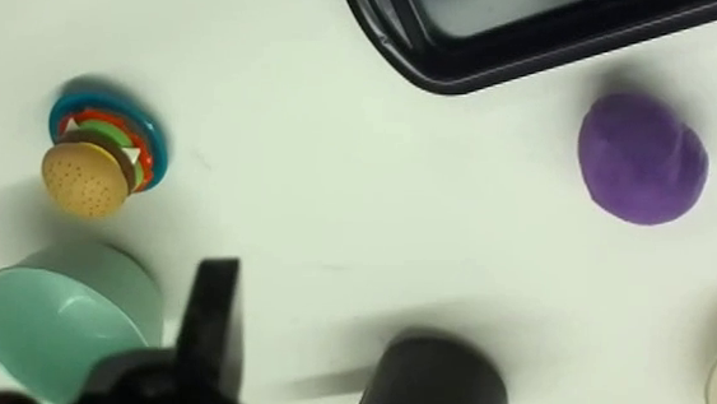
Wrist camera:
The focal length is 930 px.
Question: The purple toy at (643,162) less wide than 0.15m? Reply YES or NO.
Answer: YES

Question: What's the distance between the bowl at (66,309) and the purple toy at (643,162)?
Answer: 0.519m

